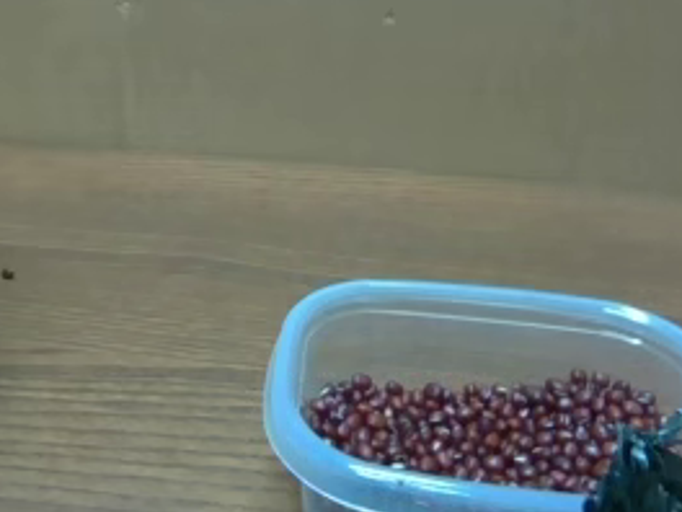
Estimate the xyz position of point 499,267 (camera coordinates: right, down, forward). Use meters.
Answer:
(0.091, 0.005, 0.523)

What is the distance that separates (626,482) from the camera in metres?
0.101

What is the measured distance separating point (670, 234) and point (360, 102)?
0.218 meters

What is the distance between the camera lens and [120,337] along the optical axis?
425mm

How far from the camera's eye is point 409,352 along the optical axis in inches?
14.18

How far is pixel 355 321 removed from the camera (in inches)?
13.78

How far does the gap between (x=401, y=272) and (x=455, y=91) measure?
0.164 meters

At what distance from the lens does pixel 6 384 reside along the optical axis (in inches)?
15.21

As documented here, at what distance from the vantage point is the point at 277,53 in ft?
1.946

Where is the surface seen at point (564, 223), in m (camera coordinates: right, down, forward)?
(0.142, -0.023, 0.577)

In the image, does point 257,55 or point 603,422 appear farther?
point 257,55

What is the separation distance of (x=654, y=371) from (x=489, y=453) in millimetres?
73

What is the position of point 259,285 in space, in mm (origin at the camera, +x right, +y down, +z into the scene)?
(-48, 16, 482)

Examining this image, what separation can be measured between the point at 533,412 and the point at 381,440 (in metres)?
0.061

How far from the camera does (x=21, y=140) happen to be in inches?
24.83

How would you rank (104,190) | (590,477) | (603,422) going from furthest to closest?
(104,190) → (603,422) → (590,477)

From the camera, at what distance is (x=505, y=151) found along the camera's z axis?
0.624 metres

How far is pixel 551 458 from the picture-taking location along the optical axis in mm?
324

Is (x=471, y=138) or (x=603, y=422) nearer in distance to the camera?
(x=603, y=422)

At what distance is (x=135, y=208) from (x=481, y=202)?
9.26 inches

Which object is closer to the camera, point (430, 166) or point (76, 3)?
point (76, 3)

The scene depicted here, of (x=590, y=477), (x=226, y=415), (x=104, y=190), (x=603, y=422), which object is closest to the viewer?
(x=590, y=477)

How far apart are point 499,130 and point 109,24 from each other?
29.2cm
